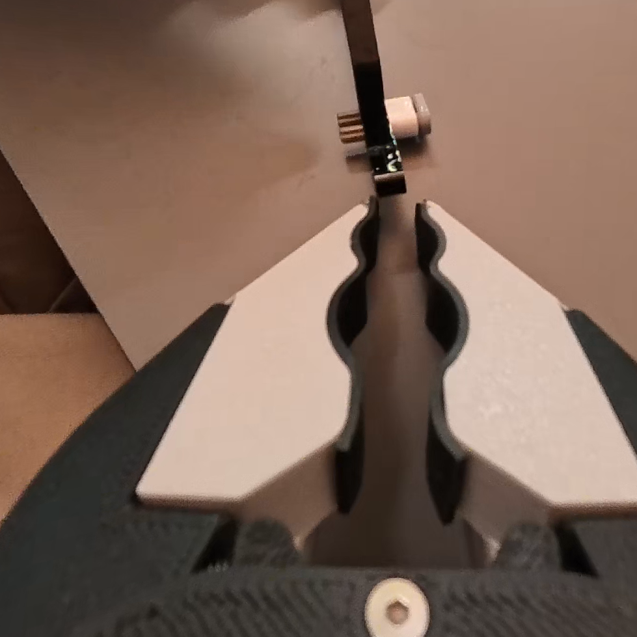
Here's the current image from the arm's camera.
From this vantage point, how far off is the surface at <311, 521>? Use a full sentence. In this image, the depth of the surface at <311, 521> is roughly 7.9 centimeters.
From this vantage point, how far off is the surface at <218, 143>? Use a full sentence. In this image, the depth of the surface at <218, 143> is roughly 16.4 centimeters.
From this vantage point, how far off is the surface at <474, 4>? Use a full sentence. In this image, the depth of the surface at <474, 4> is roughly 15.9 centimeters.
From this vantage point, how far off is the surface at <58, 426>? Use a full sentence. In this image, the depth of the surface at <58, 426> is roughly 20.0 centimeters.
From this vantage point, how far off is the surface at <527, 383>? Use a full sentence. In this image, the depth of the surface at <527, 383> is roughly 7.7 centimeters.
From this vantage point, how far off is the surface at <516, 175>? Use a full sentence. In this image, the depth of the surface at <516, 175> is roughly 14.9 centimeters.
